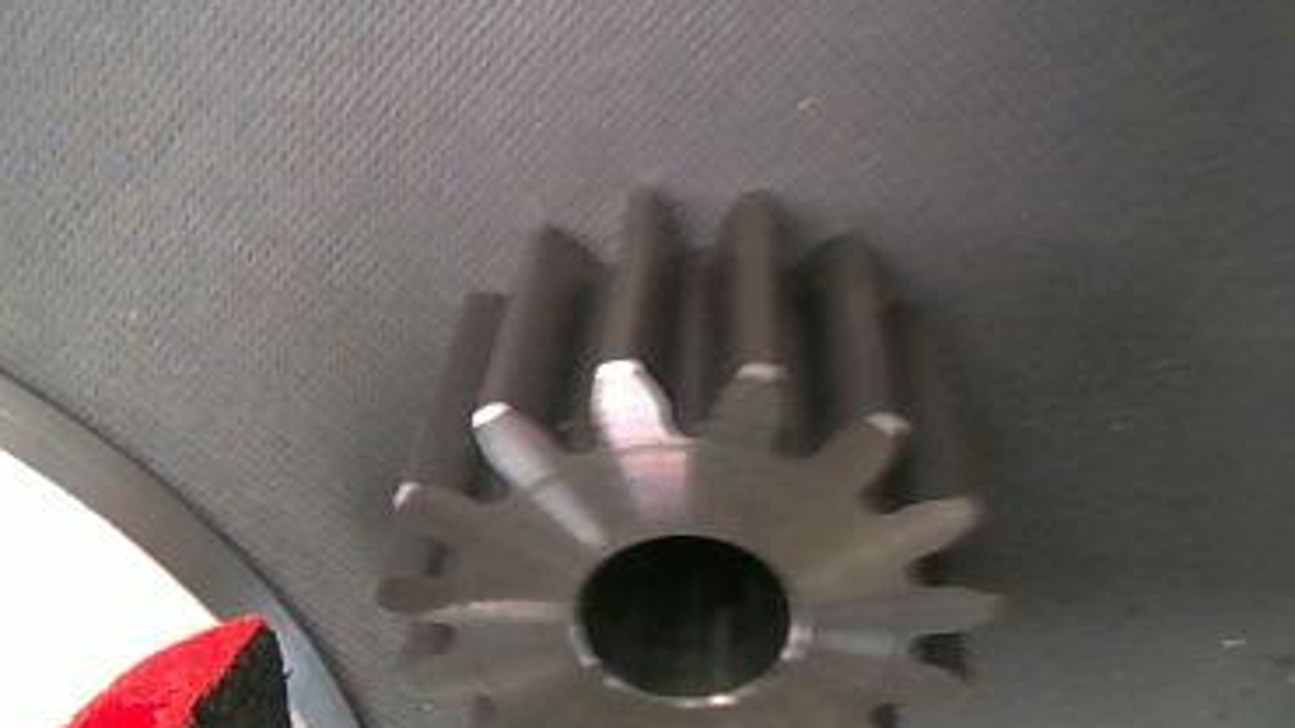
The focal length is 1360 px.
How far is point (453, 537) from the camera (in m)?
0.087
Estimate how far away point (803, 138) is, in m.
0.098
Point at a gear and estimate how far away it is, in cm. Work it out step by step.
Position in the image: (684, 484)
Opposite edges: (385, 574), (955, 445)
Span in the image = √((955 - 385)² + (574 - 445)²) = 584 px
True span ≈ 3.9 cm
Distance from the camera = focal length × true span / span in the image = 1360 × 3.9 / 584 = 9.1 cm
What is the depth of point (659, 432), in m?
0.082
